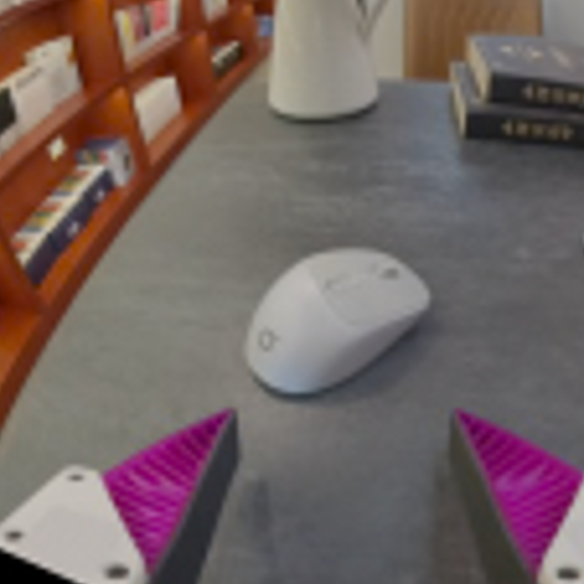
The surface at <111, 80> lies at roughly 150.6 cm from the camera.
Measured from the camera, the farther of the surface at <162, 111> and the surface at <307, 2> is the surface at <162, 111>.
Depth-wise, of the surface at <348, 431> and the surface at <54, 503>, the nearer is the surface at <54, 503>.
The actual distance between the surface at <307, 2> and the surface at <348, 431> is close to 40.0 cm.
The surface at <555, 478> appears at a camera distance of 9.8 cm.
